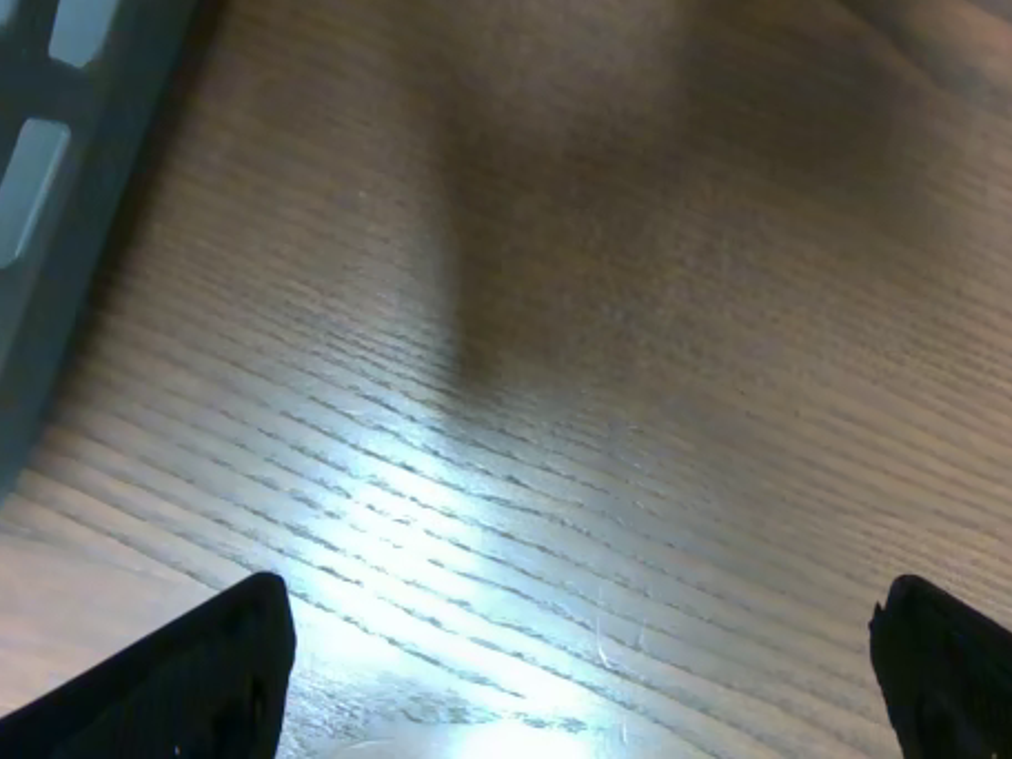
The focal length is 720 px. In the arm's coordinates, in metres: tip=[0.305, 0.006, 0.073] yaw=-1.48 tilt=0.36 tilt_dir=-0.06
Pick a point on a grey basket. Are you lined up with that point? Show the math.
Grey basket: pixel (18, 47)
Going straight down, the gripper lands at: (552, 463)
Error right in the image: about -0.087 m
Error up in the image: about 0.080 m
Image right, in the arm's axes = (cos(yaw), sin(yaw)) = (cos(-1.48), sin(-1.48)) = (0.091, -0.996)
Image up, in the arm's axes = (-sin(yaw), cos(yaw)) = (0.996, 0.091)
Move = error right * image right + error up * image up = -0.087 * (0.091, -0.996) + 0.080 * (0.996, 0.091) = (0.072, 0.094) m
Target = tip + move = (0.305, 0.006) + (0.072, 0.094) = (0.377, 0.100) m
Length of the move = sqrt(0.072^2 + 0.094^2) = 0.118 m
Lined up (within 0.02 m)? 0.118 >= 0.02, so no
